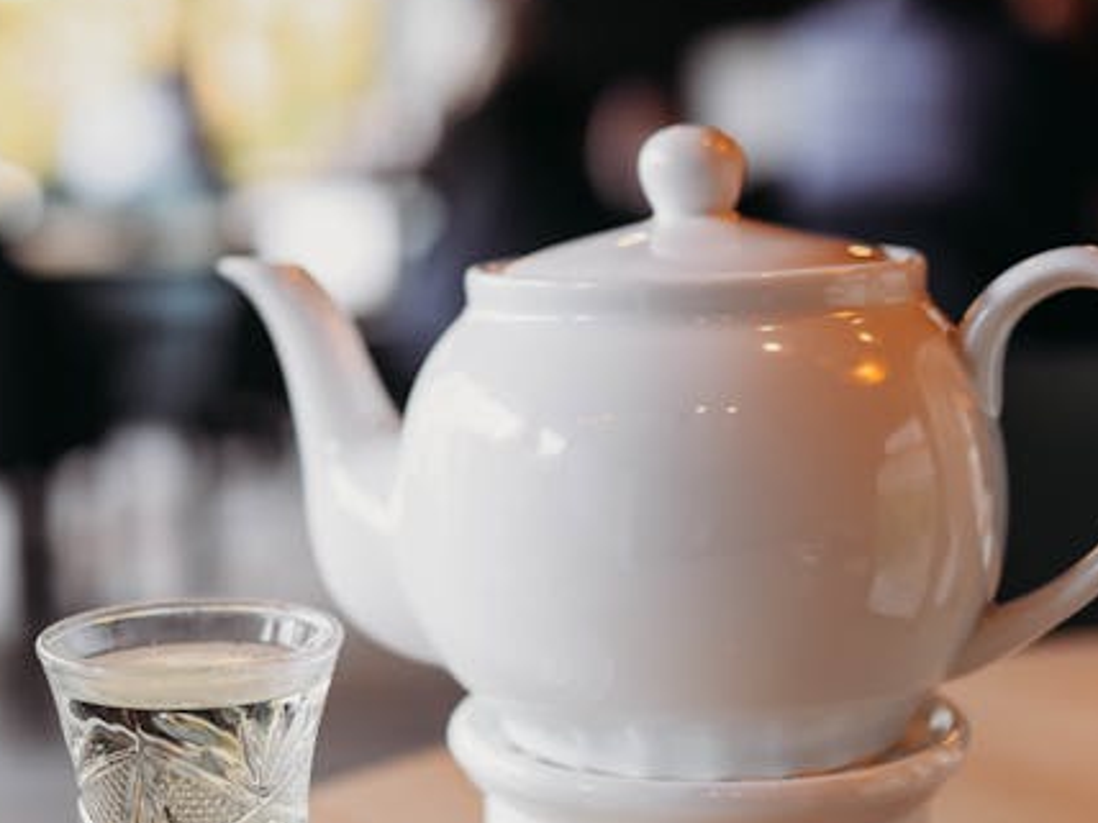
Q: How long is the teapot lid please?
(A) 9.4 cm
(B) 5.3 cm
(C) 3.0 cm
(D) 1.7 cm
A: (A)
Q: Say the depth of the teapot lid.
(A) 41.9 cm
(B) 67.6 cm
(C) 109.0 cm
(D) 26.0 cm
A: (B)
